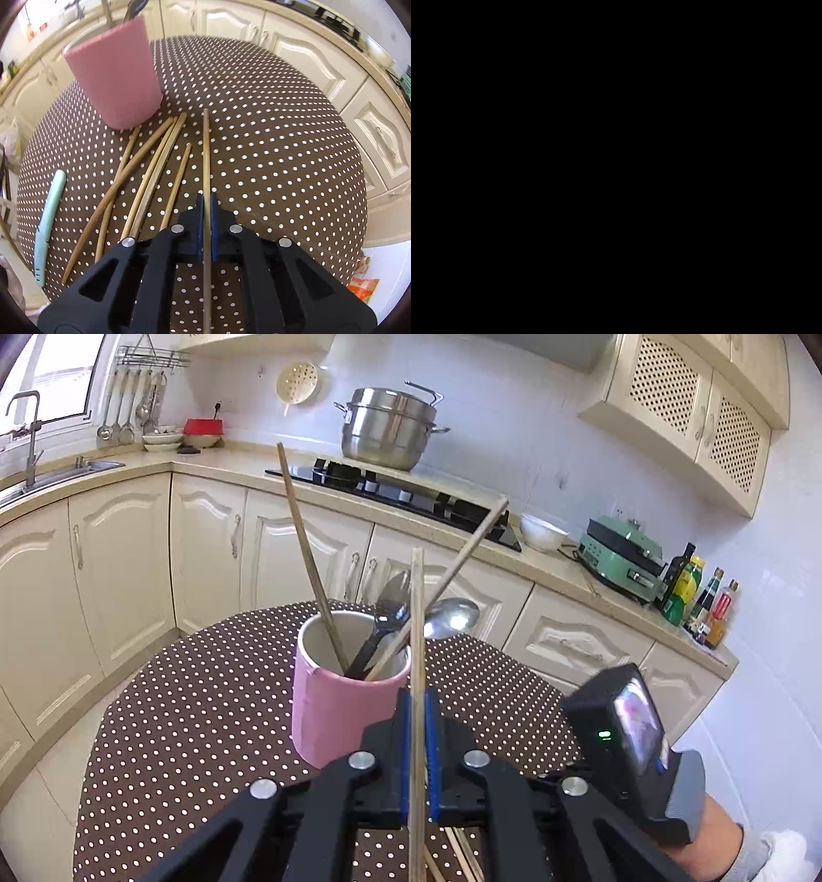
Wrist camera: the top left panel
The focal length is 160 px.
In this image, the depth of the point at <101, 217> is roughly 10 cm.
Along the camera's viewing axis, the point at <207, 243> is 10 cm out.
The point at <134, 191> sits 11 cm from the camera.
